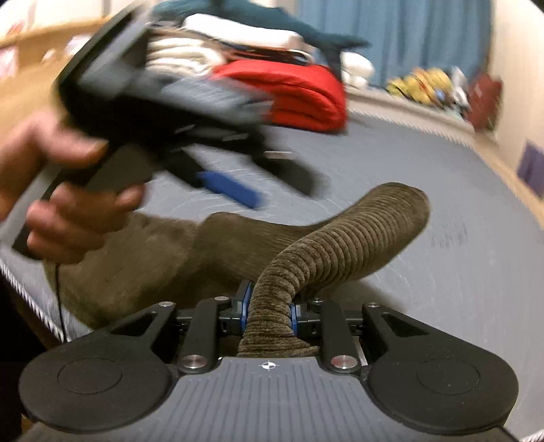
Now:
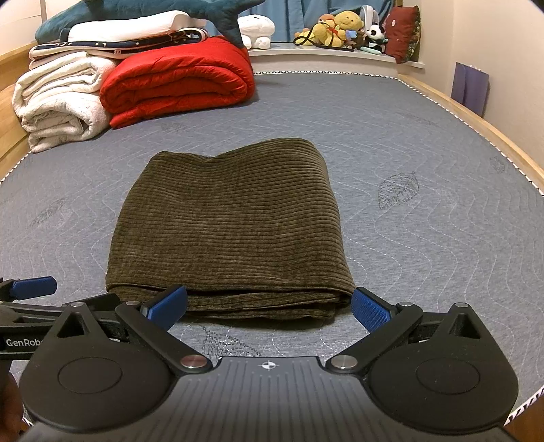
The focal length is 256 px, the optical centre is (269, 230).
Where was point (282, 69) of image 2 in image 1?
[371, 112]
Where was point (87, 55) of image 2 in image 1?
[201, 45]
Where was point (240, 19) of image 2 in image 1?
[343, 54]
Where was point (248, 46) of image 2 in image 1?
[345, 82]
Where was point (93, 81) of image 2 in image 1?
[202, 70]
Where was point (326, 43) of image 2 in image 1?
[416, 98]
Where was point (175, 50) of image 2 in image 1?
[283, 67]
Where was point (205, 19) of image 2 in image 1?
[316, 47]
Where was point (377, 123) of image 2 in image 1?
[445, 183]
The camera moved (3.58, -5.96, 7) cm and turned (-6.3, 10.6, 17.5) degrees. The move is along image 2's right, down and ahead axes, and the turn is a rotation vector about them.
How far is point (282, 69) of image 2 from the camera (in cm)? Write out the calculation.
Same point in image 1: (371, 112)
Lens distortion: too large to triangulate
Estimated depth ~ 122.2 cm
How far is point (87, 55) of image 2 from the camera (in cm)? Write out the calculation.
Same point in image 1: (201, 45)
Lens distortion: too large to triangulate
Estimated depth ~ 66.4 cm
